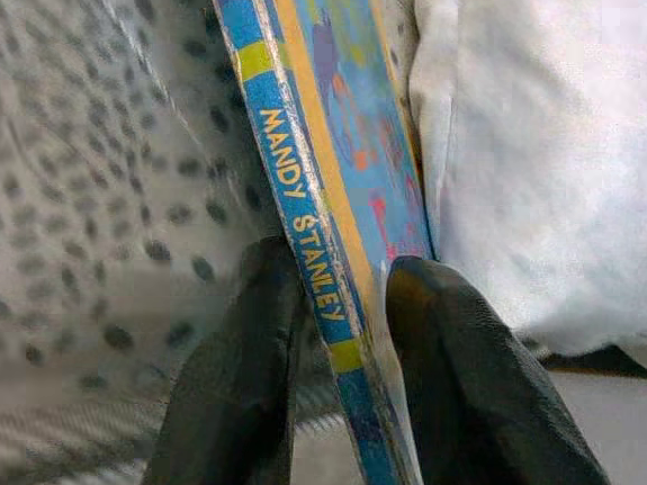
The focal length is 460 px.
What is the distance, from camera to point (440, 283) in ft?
0.257

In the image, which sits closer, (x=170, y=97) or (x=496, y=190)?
(x=170, y=97)

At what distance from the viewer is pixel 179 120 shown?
0.112 m

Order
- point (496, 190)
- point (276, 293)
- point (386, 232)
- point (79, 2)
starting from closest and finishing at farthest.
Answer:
point (276, 293) → point (79, 2) → point (386, 232) → point (496, 190)

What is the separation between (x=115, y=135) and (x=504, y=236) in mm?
164

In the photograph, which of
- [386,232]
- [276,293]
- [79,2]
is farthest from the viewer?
[386,232]

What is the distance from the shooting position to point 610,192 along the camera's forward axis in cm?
18.7

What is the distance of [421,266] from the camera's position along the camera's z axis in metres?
0.084

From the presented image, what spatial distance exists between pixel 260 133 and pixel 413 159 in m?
0.149

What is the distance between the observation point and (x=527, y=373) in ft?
0.203

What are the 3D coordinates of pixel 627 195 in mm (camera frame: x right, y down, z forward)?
(122, -19, 185)

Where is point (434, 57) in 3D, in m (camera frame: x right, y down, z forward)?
(0.058, -0.097, 0.240)

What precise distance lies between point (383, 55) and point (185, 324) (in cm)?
15.8

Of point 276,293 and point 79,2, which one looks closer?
point 276,293

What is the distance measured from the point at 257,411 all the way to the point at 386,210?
4.11 inches

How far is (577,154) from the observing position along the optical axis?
0.630 feet

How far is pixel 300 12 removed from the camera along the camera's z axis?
0.106 m

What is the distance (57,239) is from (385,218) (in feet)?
0.303

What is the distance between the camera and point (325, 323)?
8.7 centimetres

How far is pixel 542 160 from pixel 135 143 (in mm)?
167

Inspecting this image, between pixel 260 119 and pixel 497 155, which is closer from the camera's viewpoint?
pixel 260 119

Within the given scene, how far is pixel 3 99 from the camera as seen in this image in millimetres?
86

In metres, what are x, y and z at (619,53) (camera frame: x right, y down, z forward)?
(0.122, -0.078, 0.189)
